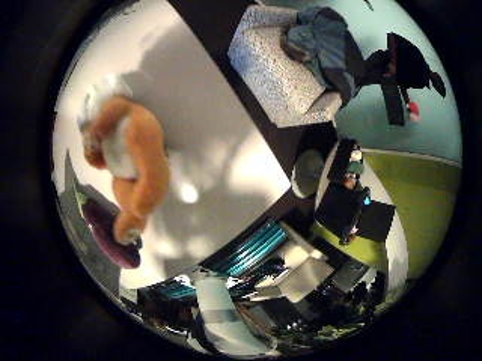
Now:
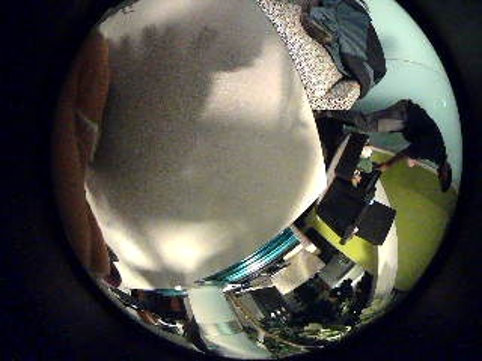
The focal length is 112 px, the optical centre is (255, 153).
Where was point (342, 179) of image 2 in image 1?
[336, 184]
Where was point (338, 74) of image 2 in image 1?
[319, 88]
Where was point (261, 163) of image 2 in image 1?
[236, 170]
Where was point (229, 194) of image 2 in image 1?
[222, 185]
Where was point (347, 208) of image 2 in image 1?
[343, 210]
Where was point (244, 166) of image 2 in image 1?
[228, 171]
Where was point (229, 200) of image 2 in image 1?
[222, 189]
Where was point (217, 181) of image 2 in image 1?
[216, 178]
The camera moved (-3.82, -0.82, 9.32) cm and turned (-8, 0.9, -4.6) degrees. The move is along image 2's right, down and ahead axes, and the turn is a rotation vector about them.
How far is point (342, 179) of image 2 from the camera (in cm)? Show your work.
In image 1: (336, 184)
Lens distortion: too large to triangulate
Depth ≈ 66.8 cm
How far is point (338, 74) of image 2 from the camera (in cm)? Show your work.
In image 1: (319, 88)
Lens distortion: too large to triangulate
Depth ≈ 55.0 cm
